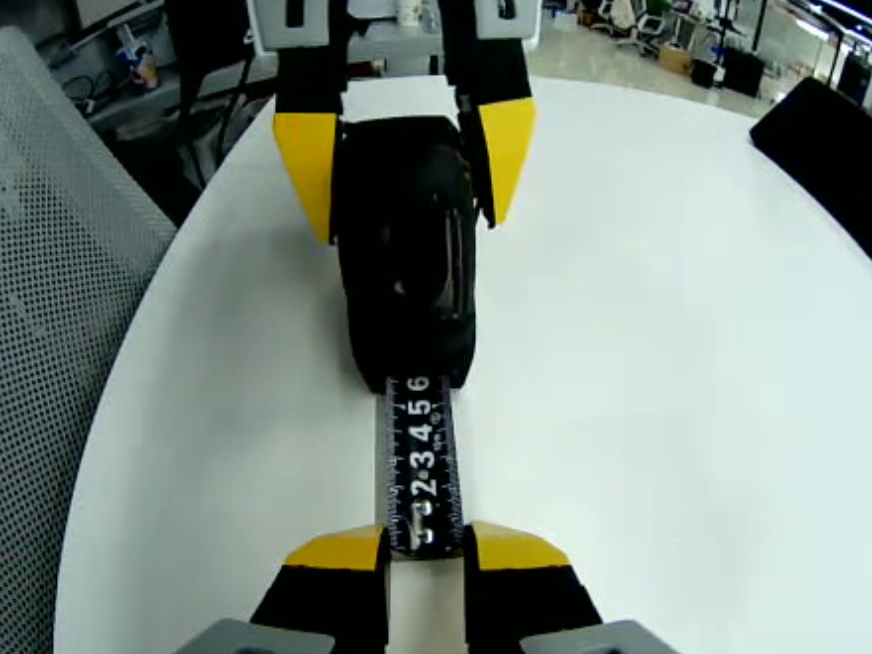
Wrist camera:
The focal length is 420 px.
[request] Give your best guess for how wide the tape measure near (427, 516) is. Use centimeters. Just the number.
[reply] 2.2
